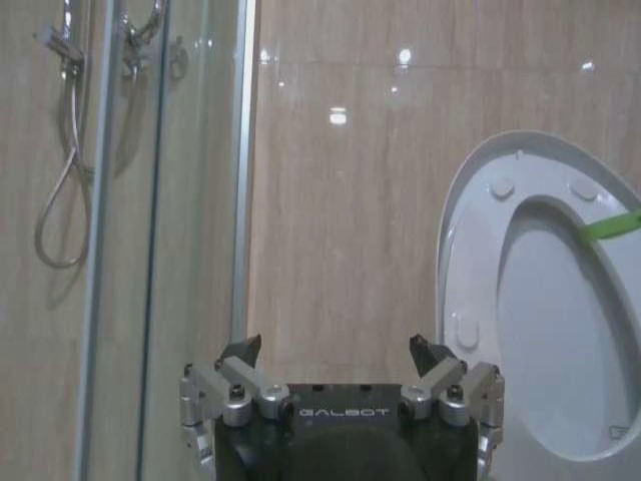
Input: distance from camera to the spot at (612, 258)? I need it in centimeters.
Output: Approx. 52.5 centimetres
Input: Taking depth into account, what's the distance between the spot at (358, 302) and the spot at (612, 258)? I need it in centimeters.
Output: Approx. 52.3 centimetres
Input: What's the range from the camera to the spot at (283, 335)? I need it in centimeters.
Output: Approx. 88.4 centimetres
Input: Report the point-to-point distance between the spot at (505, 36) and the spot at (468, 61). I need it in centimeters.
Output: Approx. 11.3 centimetres
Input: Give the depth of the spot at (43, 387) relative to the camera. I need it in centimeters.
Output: Approx. 84.4 centimetres
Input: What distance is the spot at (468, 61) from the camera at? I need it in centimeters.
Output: Approx. 90.6 centimetres
